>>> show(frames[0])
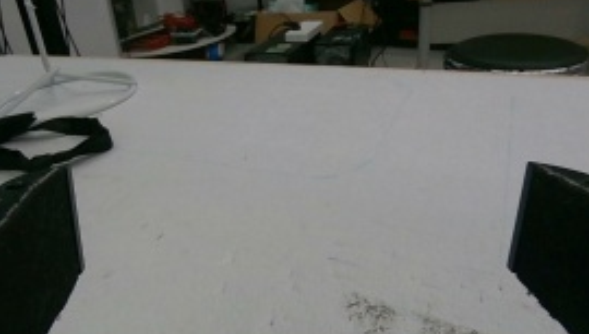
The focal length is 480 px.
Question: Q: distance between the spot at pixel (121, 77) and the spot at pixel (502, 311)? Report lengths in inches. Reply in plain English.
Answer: Approximately 16.4 in.

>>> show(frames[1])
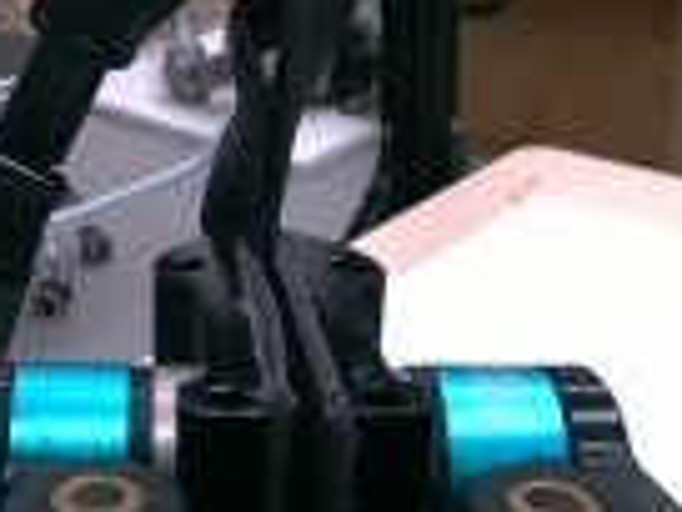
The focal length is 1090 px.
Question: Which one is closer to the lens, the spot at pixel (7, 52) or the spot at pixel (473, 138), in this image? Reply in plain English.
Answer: Closer: the spot at pixel (7, 52)

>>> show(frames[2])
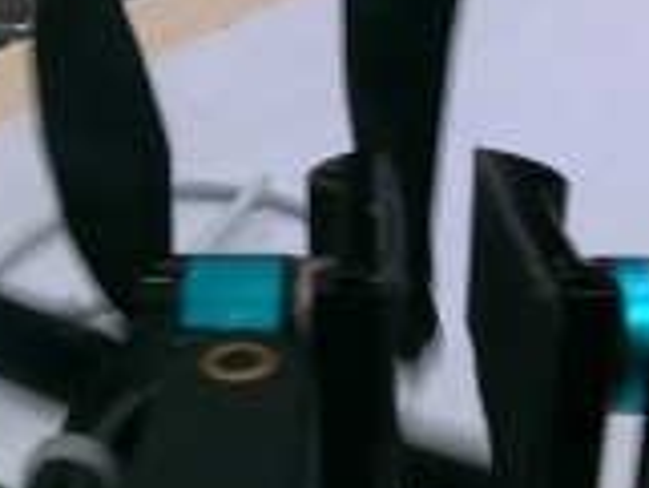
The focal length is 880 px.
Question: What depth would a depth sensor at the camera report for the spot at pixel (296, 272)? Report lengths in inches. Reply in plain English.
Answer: Somewhere near 3.3 in.

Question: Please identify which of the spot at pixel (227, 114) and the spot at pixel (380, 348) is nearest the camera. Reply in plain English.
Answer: Pretty sure it's the spot at pixel (380, 348).

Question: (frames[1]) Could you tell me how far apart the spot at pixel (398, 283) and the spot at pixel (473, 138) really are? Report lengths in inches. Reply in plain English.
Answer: I'd say 69.0 in.

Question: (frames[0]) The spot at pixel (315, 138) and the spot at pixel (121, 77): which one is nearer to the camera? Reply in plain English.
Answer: It's the spot at pixel (315, 138).

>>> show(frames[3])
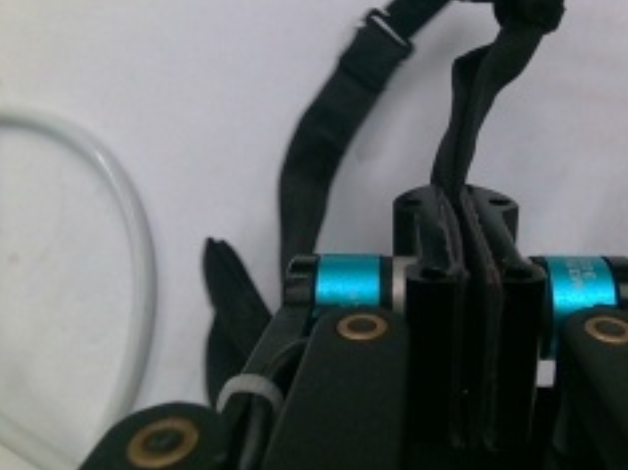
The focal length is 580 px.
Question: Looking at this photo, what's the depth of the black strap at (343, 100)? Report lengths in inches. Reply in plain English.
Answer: That's 6.4 in.

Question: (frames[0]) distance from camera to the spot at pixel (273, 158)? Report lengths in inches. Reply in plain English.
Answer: 11.6 in from the camera.

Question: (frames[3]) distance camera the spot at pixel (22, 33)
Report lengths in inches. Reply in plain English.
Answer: 8.2 in or so.

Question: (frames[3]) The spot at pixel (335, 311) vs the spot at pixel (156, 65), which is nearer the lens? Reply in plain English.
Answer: The spot at pixel (335, 311), by the look of it.

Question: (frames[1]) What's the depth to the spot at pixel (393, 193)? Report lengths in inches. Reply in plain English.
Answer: The spot at pixel (393, 193) sits about 64.9 in away.

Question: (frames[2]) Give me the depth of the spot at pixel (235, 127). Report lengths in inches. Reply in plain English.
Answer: Roughly 12.5 in from the viewpoint.

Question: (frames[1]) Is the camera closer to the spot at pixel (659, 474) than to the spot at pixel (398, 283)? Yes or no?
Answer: Yes.

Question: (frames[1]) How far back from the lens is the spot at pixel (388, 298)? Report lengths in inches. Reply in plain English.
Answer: It's 23.5 in away.

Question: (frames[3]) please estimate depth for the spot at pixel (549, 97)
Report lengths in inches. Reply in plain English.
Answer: It's roughly 5.7 in from the lens.

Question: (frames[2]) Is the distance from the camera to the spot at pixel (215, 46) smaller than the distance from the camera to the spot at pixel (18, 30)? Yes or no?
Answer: Yes.

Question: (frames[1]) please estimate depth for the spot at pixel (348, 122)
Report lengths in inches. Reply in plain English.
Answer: Roughly 97.6 in from the viewpoint.

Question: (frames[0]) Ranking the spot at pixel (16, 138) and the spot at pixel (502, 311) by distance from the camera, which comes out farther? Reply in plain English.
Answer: The spot at pixel (16, 138) sits farther back.

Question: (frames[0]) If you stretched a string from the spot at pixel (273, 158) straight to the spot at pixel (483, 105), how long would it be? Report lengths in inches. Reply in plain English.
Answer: Straight line: 6.1 in.

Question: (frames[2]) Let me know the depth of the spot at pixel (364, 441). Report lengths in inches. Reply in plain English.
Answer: Maybe 3.2 in.

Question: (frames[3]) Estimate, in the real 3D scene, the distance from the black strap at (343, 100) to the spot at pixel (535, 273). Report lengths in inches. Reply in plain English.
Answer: About 3.9 in apart.

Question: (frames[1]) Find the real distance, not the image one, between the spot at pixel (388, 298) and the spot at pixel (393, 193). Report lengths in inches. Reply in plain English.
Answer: Close to 41.7 in.

